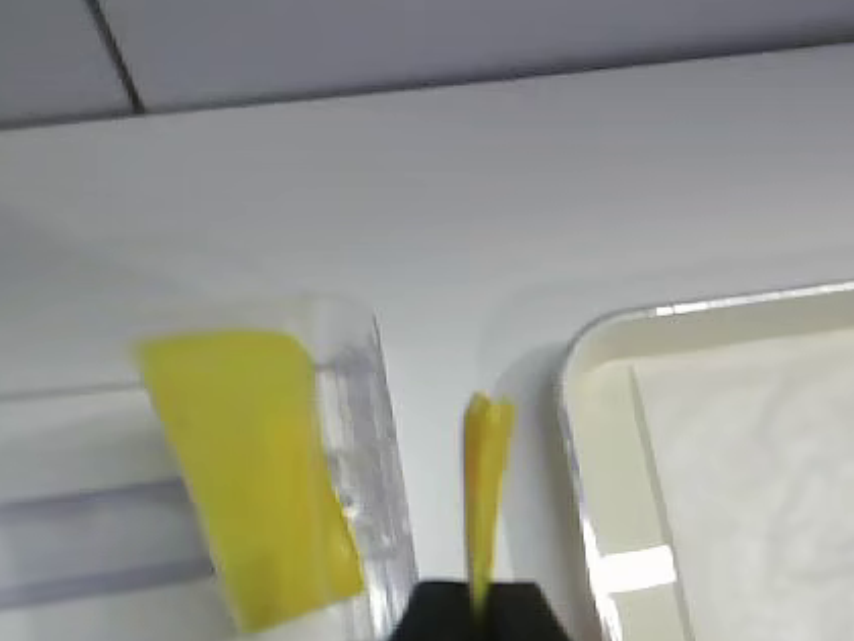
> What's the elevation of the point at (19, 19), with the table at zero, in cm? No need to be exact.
5
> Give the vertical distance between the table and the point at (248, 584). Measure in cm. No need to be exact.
8
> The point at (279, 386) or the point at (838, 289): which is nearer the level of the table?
point at (838, 289)
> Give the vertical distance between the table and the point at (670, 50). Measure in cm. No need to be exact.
0
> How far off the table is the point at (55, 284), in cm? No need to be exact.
0
